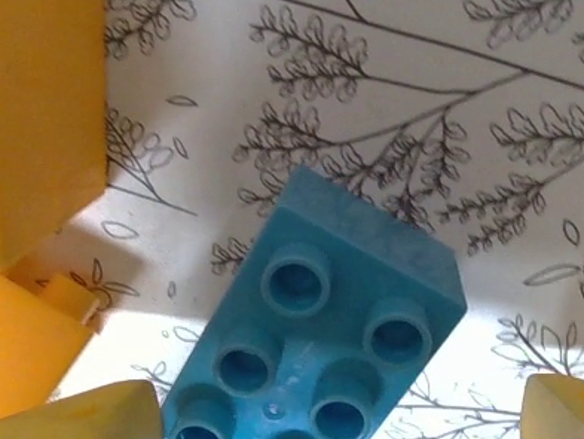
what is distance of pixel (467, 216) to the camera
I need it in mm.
97 millimetres
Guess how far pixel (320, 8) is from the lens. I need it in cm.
8.8 centimetres
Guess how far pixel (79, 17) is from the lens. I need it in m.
0.086 metres
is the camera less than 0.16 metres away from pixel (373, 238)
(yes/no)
Yes
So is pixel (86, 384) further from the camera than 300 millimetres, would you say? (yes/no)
No
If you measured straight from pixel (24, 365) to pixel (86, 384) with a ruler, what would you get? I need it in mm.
27 millimetres
